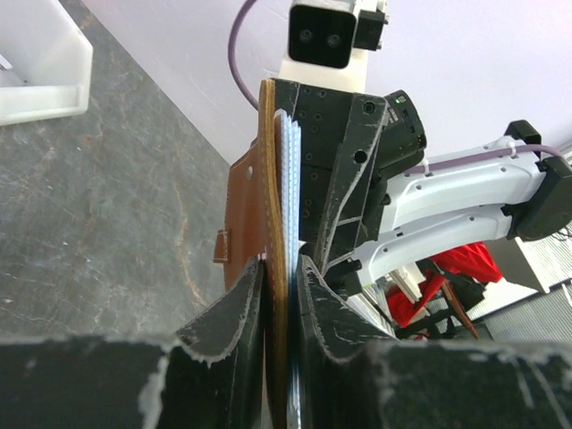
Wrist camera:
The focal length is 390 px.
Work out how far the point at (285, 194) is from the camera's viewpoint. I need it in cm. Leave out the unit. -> 11.5
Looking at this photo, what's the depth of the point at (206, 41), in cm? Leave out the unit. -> 64.3
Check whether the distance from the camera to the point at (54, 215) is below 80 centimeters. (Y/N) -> Y
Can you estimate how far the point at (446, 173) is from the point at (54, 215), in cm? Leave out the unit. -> 37.4
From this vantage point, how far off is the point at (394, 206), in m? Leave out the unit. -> 0.386
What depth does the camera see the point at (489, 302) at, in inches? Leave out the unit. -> 156.2
